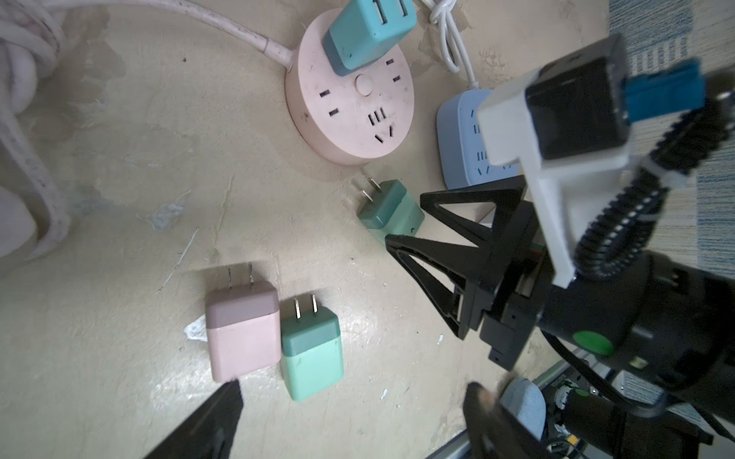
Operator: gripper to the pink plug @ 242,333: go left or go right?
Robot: left
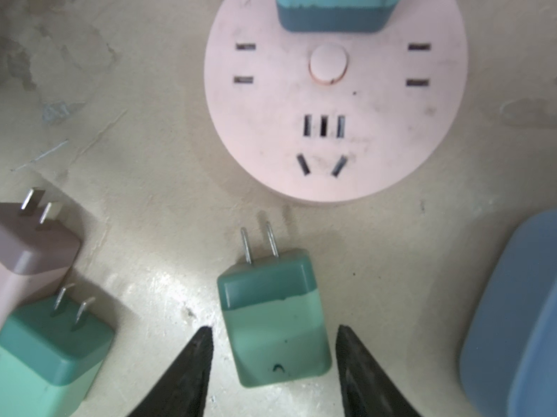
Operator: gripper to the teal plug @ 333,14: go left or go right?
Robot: right
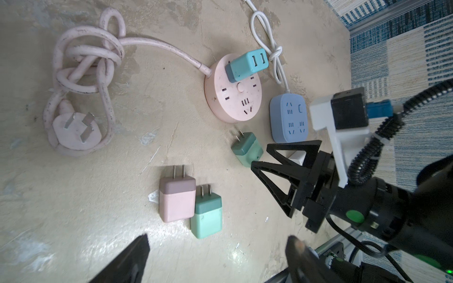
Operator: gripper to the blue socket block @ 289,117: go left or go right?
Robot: right
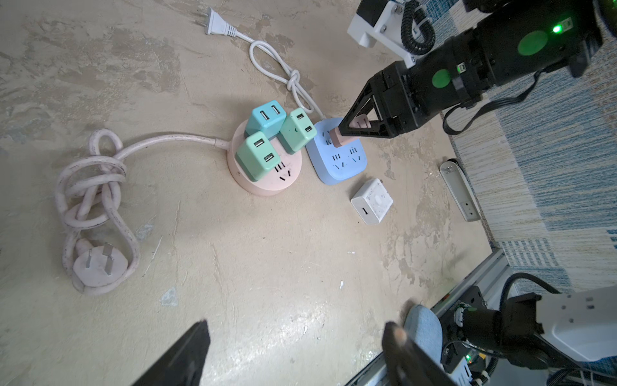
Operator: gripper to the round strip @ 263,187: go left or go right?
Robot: left
